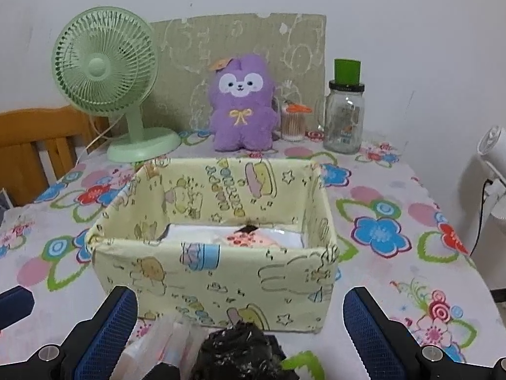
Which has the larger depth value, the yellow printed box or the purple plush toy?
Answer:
purple plush toy
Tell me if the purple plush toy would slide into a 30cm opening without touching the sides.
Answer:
yep
